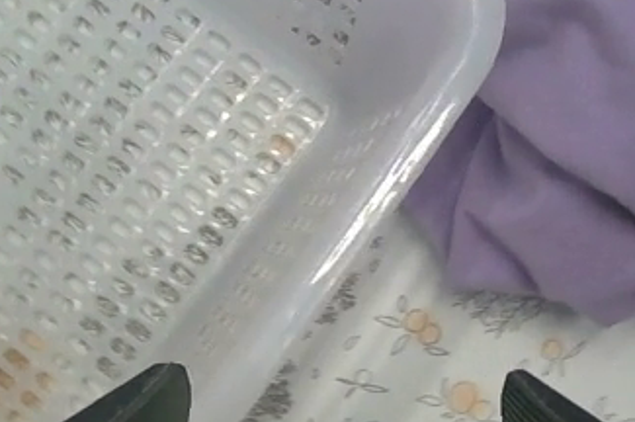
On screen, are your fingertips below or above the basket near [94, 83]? The fingertips appear below the basket near [94, 83] in the image.
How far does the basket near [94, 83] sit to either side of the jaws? It's 4.1 in left.
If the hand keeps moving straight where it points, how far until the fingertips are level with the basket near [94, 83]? That'd be 7.4 in.
